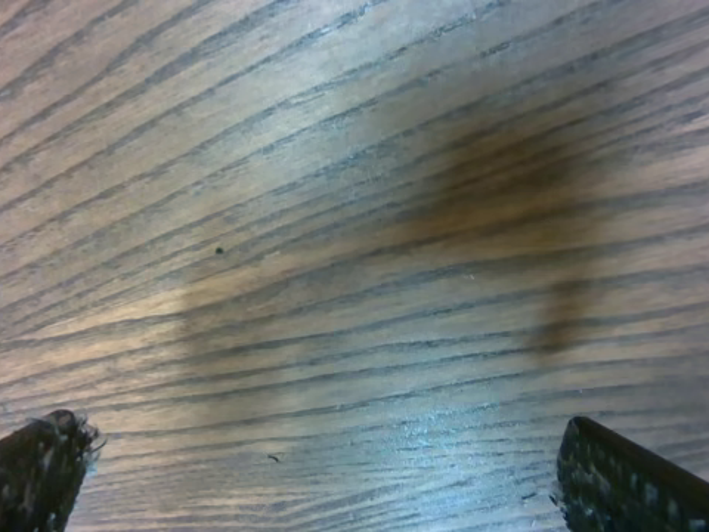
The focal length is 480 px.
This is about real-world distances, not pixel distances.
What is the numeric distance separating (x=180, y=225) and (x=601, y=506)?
108 mm

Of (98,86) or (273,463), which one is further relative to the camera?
(273,463)

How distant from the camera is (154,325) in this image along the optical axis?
132mm

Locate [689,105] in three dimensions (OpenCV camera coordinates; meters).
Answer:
(0.066, -0.032, 0.097)

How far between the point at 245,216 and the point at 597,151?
8.0 centimetres

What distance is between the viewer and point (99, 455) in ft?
0.493

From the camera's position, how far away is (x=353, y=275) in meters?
0.119

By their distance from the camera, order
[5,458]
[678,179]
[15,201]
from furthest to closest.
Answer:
[15,201]
[678,179]
[5,458]

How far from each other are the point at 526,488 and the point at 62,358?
0.454 ft

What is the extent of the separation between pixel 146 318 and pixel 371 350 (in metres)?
0.063

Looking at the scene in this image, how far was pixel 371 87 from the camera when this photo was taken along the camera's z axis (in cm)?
10.5

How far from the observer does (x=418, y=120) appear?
10.6 cm

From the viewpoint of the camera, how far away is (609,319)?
112mm

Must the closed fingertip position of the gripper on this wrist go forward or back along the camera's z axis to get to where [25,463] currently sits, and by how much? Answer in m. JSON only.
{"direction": "back", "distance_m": 0.023}

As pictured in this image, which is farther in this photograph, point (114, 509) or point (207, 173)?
point (114, 509)

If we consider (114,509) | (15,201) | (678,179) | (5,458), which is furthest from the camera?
(114,509)

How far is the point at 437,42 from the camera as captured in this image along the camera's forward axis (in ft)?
0.330

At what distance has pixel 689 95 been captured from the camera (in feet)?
0.318

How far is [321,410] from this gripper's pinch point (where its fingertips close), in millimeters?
37

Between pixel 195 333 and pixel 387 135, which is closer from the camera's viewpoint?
pixel 387 135

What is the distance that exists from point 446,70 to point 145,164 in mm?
76

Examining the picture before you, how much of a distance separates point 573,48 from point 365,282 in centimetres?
6.7

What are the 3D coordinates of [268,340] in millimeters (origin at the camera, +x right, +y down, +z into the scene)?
(-23, 20, 128)

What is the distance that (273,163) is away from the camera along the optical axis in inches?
4.46

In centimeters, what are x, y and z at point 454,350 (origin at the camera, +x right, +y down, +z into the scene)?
(2.5, 2.1, 12.0)

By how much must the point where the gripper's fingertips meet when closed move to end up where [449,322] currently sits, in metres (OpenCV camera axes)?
(0.028, -0.021, 0.024)

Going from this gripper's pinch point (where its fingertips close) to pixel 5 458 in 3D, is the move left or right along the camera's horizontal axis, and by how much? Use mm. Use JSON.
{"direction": "left", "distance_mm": 48}
